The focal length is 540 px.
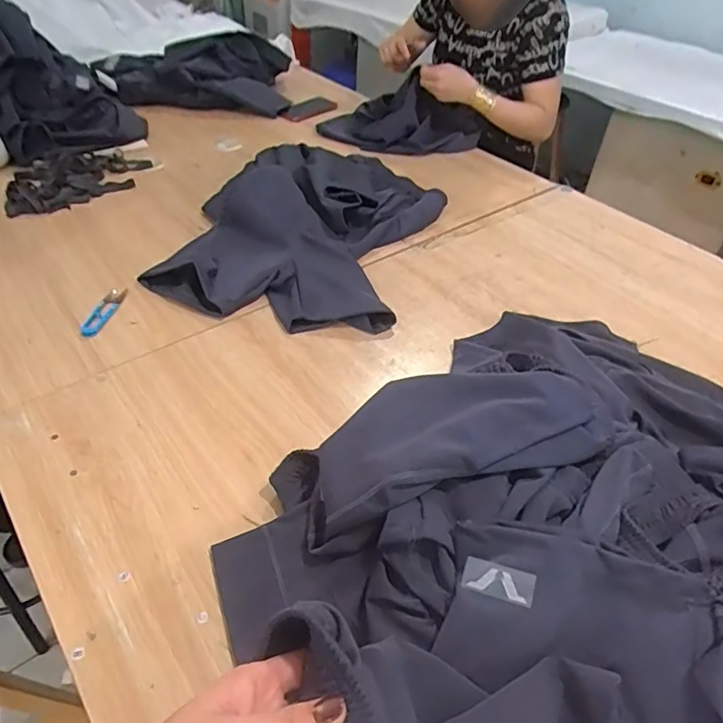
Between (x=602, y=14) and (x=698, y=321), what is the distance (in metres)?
1.884

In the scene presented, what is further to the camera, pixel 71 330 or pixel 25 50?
pixel 25 50

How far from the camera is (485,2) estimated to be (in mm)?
1284

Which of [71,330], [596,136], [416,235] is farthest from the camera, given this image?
[596,136]

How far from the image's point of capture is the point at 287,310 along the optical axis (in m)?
0.846

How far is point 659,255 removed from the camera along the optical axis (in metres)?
1.015

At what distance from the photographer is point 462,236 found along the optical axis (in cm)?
105.4

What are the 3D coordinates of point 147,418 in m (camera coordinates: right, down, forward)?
(-0.271, 0.072, 0.688)

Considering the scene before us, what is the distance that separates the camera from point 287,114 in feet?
4.713

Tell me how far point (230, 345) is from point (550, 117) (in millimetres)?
958

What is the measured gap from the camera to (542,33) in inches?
46.19

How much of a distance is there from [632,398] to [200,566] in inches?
21.86

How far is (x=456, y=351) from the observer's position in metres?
0.790

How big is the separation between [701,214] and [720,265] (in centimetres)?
101.5

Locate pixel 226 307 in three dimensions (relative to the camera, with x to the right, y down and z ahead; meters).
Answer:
(-0.210, -0.084, 0.852)

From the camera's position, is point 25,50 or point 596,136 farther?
point 596,136

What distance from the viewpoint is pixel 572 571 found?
431 mm

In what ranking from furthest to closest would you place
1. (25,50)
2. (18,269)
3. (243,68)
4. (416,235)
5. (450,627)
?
1. (243,68)
2. (25,50)
3. (416,235)
4. (18,269)
5. (450,627)

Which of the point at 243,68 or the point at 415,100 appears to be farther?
the point at 243,68

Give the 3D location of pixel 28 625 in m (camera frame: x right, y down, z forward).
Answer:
(-0.702, 0.557, 1.129)

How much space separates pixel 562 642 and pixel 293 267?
0.657 metres

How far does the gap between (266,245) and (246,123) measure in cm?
54.0

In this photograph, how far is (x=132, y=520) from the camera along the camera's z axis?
1.899 feet
